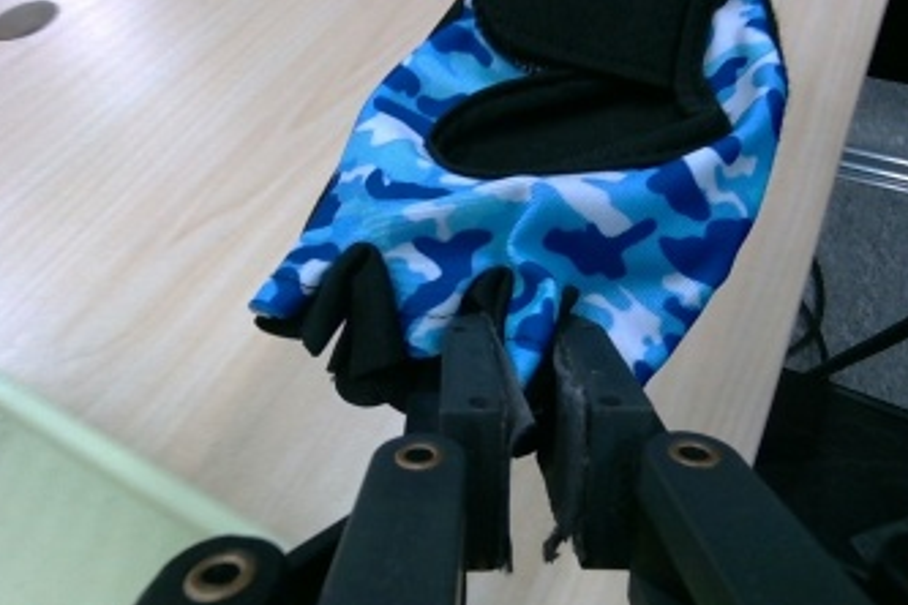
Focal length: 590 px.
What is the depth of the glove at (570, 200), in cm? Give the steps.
True size ≈ 7.3 cm
Edges: (320, 200), (759, 200)
Apparent size = 759 - 320 = 439 px
Distance from the camera = focal length × true size / apparent size = 590 × 7.3 / 439 = 9.8 cm
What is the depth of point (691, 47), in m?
0.102
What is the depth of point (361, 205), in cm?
9.8
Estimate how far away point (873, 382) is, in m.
0.838
